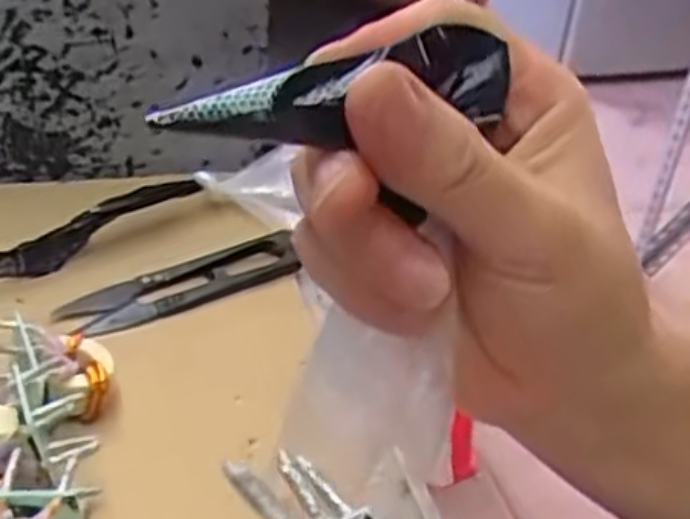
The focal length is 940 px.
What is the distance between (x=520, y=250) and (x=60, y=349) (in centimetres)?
17.6

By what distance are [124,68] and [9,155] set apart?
0.065 meters

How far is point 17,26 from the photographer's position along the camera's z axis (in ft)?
1.265

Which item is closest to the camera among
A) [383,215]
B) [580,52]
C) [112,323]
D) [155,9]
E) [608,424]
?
[383,215]

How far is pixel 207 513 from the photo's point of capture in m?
0.286

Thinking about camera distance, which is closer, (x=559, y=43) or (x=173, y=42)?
(x=173, y=42)

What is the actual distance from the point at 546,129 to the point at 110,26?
0.239 metres

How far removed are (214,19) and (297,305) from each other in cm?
13.0

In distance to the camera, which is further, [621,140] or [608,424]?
[621,140]

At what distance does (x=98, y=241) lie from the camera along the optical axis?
388mm

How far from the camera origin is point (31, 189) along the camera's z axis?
42.3 cm

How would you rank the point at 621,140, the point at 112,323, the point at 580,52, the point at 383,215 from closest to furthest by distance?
the point at 383,215
the point at 112,323
the point at 621,140
the point at 580,52

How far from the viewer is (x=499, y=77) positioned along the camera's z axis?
0.702 ft

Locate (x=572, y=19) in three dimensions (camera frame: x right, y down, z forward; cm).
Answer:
(53.6, -56.4, 224.3)

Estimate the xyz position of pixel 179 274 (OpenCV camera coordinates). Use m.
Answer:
(-0.066, 0.006, 0.371)

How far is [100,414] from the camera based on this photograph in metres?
0.306

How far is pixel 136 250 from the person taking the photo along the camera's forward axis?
39.3 cm

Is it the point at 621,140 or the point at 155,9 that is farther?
the point at 621,140

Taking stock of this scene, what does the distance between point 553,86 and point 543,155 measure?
0.017m

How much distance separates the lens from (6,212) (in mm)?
420

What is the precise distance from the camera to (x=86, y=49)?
0.400 meters

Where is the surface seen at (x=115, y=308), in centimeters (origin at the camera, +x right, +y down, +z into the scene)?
(-8.7, 1.9, 35.4)

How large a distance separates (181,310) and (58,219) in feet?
0.329
